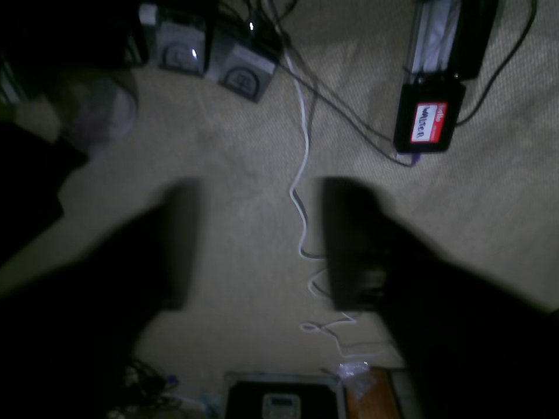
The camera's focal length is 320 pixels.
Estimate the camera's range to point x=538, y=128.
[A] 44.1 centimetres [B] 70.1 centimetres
[B]
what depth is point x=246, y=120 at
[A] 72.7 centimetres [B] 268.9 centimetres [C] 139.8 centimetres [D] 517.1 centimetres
[A]
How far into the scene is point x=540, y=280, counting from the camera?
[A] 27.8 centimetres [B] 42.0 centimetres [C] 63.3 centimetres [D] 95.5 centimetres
[D]
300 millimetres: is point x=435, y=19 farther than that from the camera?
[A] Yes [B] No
[A]
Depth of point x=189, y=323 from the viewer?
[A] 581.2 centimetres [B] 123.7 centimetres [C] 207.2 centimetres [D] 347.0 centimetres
[B]
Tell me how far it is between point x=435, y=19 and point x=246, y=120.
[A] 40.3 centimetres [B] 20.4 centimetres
[A]
